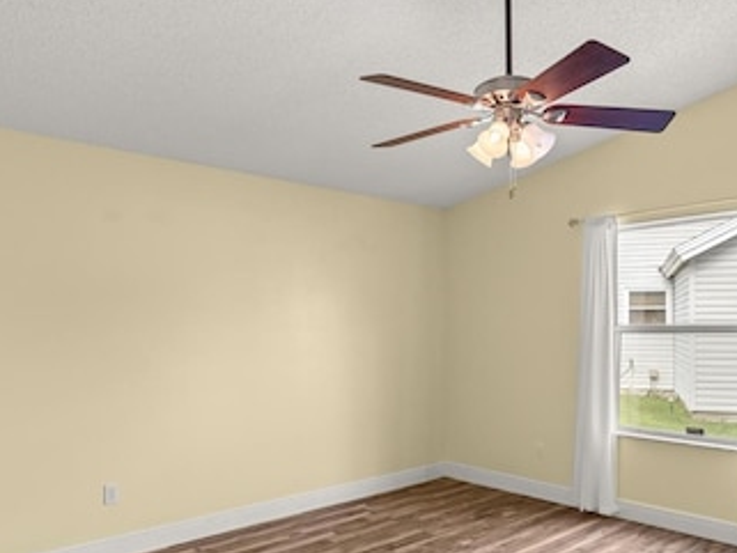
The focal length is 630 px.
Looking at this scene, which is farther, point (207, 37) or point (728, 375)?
point (728, 375)

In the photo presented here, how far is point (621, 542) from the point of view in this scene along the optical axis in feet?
12.6

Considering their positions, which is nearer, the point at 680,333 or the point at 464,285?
the point at 680,333

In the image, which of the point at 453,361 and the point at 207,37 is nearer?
the point at 207,37

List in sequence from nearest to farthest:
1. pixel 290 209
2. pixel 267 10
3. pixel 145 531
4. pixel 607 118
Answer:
1. pixel 607 118
2. pixel 267 10
3. pixel 145 531
4. pixel 290 209

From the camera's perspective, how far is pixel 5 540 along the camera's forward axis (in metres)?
3.65

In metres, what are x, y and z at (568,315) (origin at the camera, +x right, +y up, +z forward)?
(1.61, -0.32, 4.87)

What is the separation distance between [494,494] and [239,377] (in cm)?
231

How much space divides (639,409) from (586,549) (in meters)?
1.19

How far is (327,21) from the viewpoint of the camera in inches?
118

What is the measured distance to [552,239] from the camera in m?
5.02

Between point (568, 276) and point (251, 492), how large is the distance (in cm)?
290

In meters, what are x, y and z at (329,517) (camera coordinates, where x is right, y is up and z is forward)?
(-0.27, -1.81, 4.68)

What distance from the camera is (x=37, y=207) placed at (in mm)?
3910

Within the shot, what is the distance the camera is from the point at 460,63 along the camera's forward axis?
3.36 m

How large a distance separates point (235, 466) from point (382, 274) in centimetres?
198

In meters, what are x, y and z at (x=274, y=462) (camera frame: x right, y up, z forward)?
(-0.67, -1.40, 4.76)

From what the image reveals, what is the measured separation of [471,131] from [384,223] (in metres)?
1.60

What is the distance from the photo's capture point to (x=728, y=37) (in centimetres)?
334

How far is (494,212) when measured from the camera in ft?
18.1

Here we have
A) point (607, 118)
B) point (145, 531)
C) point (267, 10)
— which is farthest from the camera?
point (145, 531)

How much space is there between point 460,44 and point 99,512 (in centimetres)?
338

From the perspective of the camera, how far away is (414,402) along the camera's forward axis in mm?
5655
